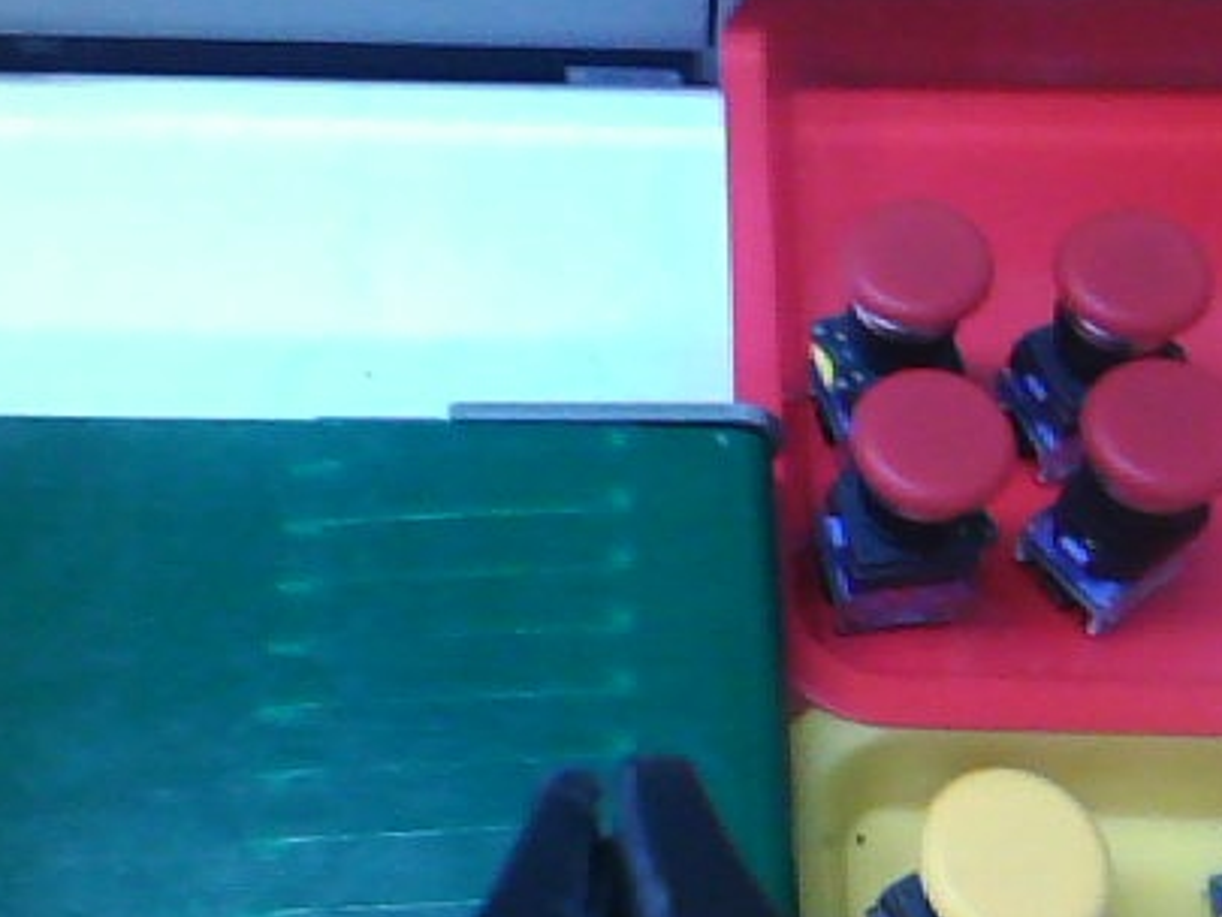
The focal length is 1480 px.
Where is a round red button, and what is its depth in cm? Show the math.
Pixel: (930, 438)
Edges: (873, 387), (986, 500)
Span in pixels = sqrt((986 - 873)**2 + (500 - 387)**2) = 160 px
True span ~ 3.7 cm
Distance = focal length * true span / span in pixels = 1480 * 3.7 / 160 = 34.2 cm
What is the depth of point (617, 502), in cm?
34.3
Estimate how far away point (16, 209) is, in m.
0.477
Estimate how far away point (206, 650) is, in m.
0.325
